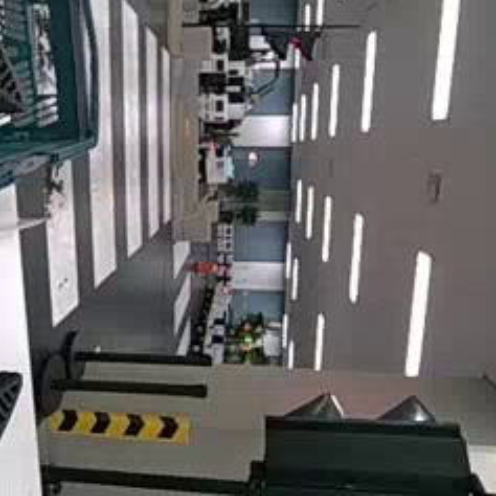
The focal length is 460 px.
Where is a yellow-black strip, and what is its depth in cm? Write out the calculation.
Location: (101, 425)
Endpoints: (51, 420), (189, 431)
Apparent size = √((189 - 51)² + (431 - 420)²) = 138 px
Real size ≈ 77.3 cm
Depth = focal length · real size / apparent size = 460 · 77.3 / 138 = 257.7 cm
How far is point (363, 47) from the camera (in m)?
6.414
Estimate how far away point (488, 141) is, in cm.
304.0
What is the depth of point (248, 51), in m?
9.470
